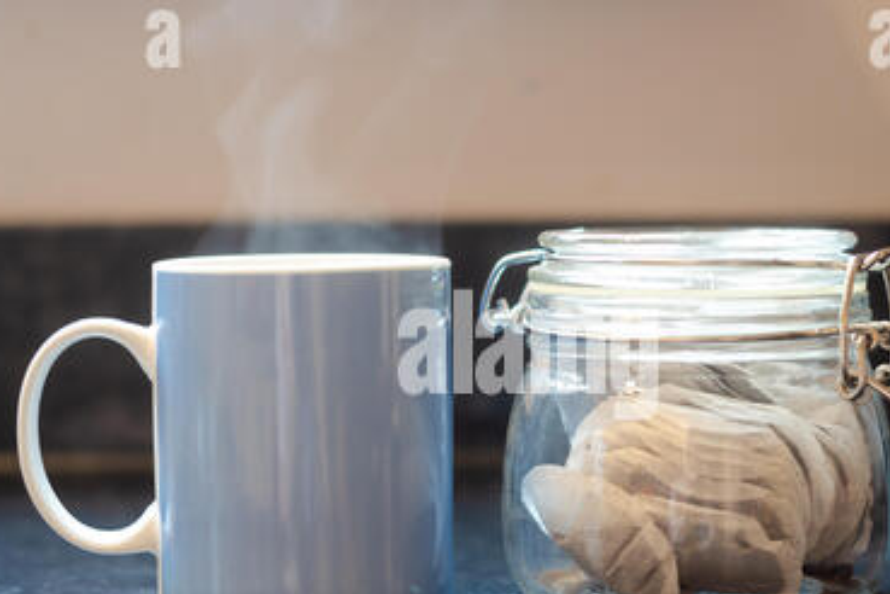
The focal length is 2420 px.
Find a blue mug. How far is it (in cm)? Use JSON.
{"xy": [283, 443], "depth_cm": 61.5}
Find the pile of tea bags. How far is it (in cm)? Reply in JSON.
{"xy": [710, 488], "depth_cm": 60.6}
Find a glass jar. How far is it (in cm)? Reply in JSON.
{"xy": [703, 428], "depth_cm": 60.9}
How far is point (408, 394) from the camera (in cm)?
62.9
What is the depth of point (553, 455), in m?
0.65
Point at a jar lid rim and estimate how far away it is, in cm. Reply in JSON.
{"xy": [695, 242], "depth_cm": 63.8}
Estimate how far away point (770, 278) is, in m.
0.63
